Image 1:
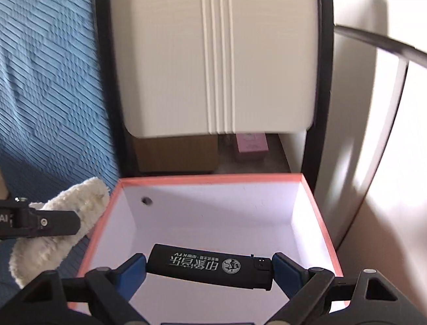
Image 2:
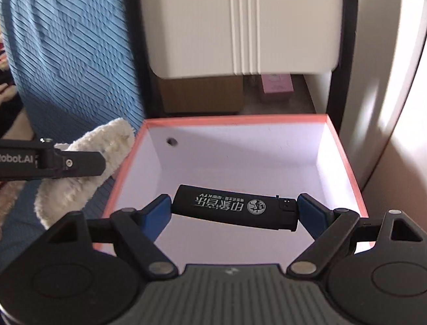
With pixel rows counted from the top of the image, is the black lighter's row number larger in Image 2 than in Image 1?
No
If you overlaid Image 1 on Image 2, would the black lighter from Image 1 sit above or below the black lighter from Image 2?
Below
